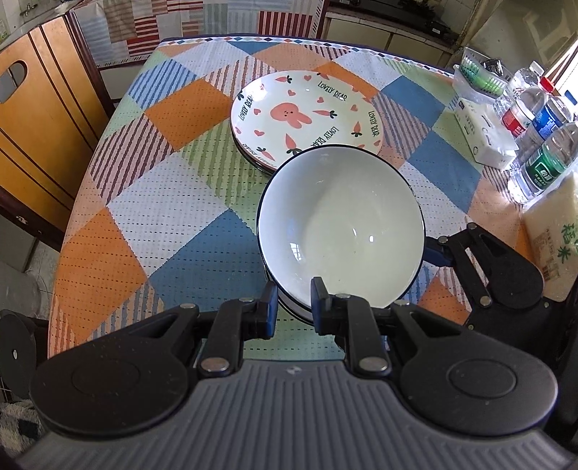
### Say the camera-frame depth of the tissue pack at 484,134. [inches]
14.6

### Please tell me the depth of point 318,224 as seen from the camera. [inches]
7.9

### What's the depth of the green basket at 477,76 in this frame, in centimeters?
41.6

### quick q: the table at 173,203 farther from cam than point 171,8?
No

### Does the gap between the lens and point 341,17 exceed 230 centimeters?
No

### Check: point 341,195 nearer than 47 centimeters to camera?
Yes

